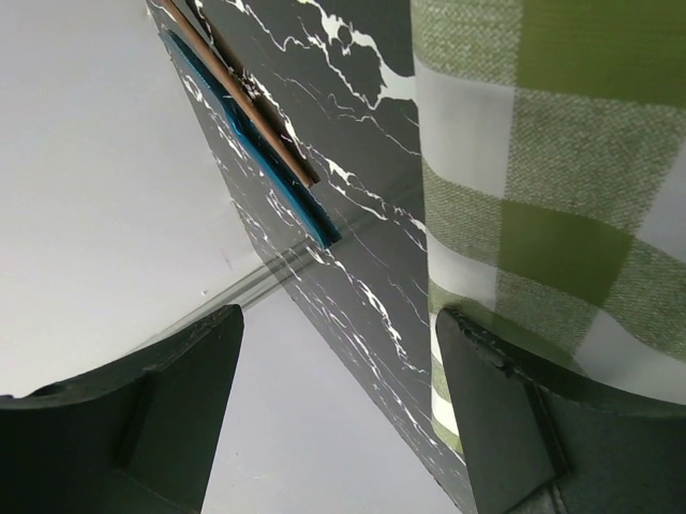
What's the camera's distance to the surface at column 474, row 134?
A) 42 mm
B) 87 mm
B) 87 mm
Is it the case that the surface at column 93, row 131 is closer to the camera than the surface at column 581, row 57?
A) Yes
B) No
B) No
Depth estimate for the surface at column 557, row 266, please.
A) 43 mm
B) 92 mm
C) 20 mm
B) 92 mm
